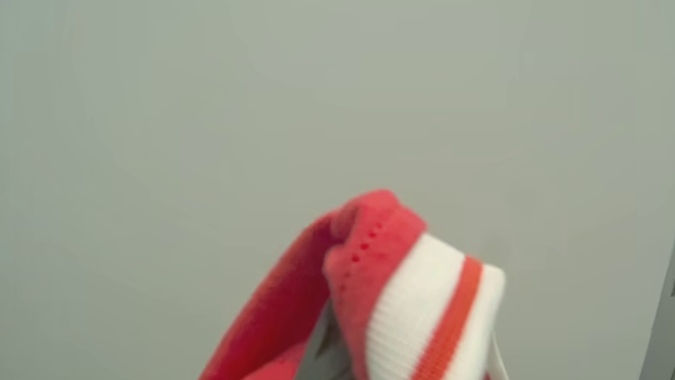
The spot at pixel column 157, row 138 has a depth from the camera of 64.5 centimeters.
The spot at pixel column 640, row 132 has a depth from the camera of 56.6 centimeters.
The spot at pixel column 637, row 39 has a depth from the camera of 54.9 centimeters.
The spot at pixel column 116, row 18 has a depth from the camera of 61.9 centimeters.
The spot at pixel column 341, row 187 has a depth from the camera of 62.3 centimeters.
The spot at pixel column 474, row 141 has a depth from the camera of 59.3 centimeters.
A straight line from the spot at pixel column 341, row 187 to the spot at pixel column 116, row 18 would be 31.7 centimeters long.
